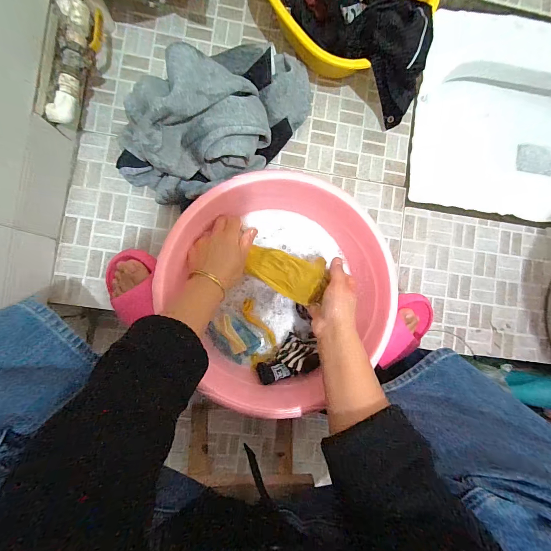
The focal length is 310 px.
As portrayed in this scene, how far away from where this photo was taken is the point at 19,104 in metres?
0.386

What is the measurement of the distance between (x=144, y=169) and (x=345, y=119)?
36.8 centimetres

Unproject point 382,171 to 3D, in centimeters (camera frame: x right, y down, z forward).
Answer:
(20.2, -19.7, 57.8)

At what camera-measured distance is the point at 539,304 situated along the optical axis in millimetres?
590

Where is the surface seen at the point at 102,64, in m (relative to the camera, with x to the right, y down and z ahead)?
(-0.291, -0.355, 0.515)

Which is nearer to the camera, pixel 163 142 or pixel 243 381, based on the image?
pixel 163 142

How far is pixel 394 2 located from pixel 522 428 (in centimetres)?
57.8

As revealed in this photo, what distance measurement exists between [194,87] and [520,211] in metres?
0.709

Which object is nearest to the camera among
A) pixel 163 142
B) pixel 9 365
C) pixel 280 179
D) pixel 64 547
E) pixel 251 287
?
pixel 64 547

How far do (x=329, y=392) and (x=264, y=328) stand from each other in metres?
0.186

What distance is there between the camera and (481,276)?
590mm

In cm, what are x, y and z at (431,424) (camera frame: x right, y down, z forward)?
(18.8, 18.0, 37.0)

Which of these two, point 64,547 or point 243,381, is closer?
point 64,547

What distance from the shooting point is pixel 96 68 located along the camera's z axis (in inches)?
20.03

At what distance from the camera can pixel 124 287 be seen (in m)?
0.466

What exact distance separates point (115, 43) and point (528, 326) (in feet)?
2.963

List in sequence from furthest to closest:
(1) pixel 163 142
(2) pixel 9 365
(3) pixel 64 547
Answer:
(1) pixel 163 142 > (2) pixel 9 365 > (3) pixel 64 547

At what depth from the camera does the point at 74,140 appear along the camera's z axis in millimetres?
503

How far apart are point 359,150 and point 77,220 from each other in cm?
51.5

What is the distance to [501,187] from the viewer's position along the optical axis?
2.576 ft

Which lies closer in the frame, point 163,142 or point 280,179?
point 163,142

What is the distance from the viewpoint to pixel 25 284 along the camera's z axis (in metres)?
0.451

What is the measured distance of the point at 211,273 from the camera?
424 millimetres
